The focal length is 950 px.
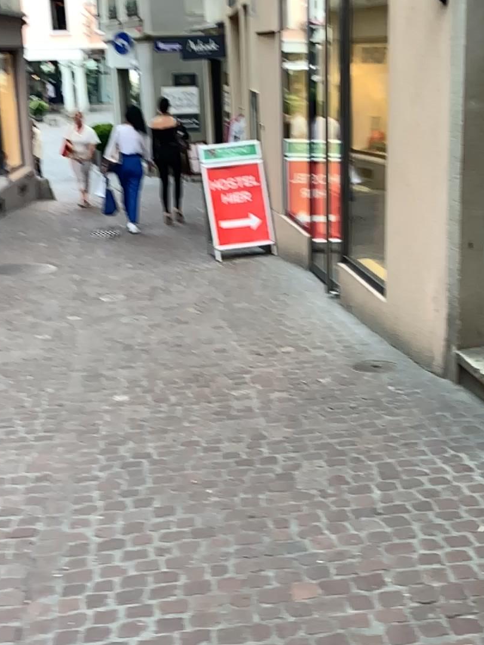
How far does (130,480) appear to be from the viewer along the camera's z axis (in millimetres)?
4027

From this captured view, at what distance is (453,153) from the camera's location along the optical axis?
484 cm

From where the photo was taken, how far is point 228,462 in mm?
4153

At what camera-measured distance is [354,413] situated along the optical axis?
4.71 m

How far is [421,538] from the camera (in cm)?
335

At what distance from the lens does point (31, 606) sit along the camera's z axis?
3043 mm

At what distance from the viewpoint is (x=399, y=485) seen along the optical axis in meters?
3.83

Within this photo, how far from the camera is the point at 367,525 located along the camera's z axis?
348cm

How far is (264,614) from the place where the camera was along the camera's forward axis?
2.91 metres
